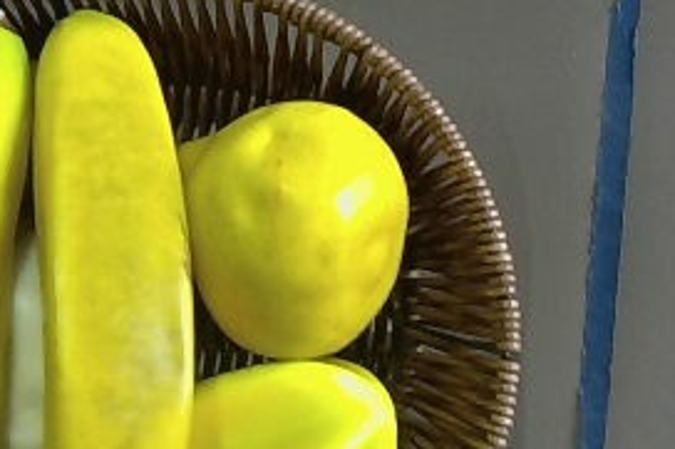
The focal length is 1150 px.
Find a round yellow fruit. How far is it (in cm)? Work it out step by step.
Location: (294, 187)
Endpoints: (289, 102), (309, 357)
Span in pixels = √((309 - 289)² + (357 - 102)²) = 256 px
Physical span ≈ 7.5 cm
Distance from the camera = focal length × physical span / span in pixels = 1150 × 7.5 / 256 = 33.7 cm
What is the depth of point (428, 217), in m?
0.37
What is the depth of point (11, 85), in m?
0.33
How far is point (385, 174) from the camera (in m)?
0.34
